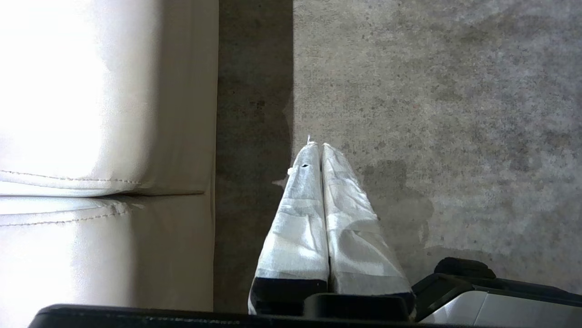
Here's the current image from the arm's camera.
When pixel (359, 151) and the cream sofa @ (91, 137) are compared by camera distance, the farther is pixel (359, 151).
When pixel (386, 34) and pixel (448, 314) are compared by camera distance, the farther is pixel (386, 34).
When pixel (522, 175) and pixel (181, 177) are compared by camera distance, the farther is pixel (522, 175).
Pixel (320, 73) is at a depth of 24.8in.
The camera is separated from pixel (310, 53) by 24.9in.
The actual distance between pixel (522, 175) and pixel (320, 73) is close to 18.8in.
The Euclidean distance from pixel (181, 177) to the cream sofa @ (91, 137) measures 4.4in.
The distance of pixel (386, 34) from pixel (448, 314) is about 21.5in.
